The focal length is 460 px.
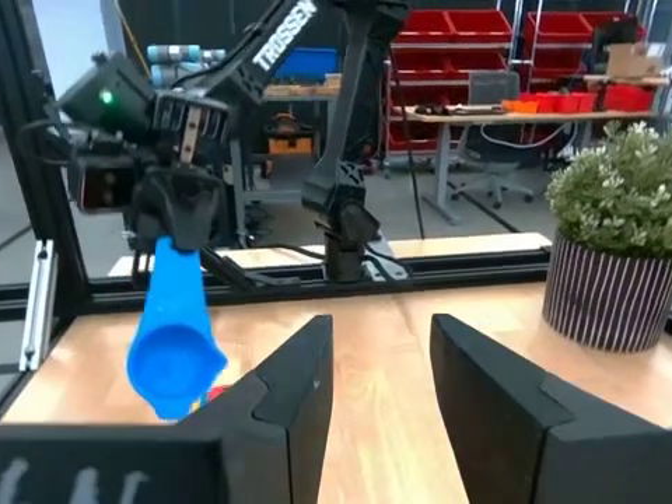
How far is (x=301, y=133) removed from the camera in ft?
11.31

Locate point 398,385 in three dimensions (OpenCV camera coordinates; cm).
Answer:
(6.2, 13.3, 45.1)

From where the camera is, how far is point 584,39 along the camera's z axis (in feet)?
13.22

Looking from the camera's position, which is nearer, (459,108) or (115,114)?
(115,114)

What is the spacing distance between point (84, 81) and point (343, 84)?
29.3 centimetres

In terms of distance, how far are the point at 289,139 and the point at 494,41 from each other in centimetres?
205.5

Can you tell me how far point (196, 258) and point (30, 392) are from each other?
27.0 centimetres

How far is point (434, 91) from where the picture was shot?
3.82 metres

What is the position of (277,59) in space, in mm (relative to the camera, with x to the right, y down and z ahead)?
(-61, -204, 478)

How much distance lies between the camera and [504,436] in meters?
0.07

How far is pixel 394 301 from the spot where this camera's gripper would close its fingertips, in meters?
0.50

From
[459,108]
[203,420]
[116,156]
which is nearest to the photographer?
[203,420]

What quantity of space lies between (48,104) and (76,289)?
0.22 m

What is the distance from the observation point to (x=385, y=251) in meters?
0.67

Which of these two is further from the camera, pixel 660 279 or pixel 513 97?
pixel 513 97

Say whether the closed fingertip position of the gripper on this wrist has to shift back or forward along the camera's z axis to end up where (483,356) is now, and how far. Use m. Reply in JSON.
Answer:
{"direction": "back", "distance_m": 0.029}

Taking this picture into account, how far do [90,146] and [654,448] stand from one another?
1.357ft

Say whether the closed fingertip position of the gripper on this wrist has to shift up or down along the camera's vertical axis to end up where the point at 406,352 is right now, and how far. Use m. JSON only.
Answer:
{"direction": "down", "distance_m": 0.092}

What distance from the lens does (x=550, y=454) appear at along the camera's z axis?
0.06 metres

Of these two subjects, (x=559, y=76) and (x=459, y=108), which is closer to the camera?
(x=459, y=108)

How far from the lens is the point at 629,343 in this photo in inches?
19.20

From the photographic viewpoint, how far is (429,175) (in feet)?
13.21

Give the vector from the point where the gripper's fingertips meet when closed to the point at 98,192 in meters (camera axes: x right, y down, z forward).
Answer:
(-0.208, -0.069, 0.265)

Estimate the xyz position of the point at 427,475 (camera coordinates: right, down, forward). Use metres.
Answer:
(0.072, 0.175, 0.352)

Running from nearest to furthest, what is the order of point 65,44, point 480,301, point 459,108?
1. point 480,301
2. point 459,108
3. point 65,44

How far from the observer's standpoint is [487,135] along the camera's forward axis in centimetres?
342.8

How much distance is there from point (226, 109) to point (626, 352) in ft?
1.58
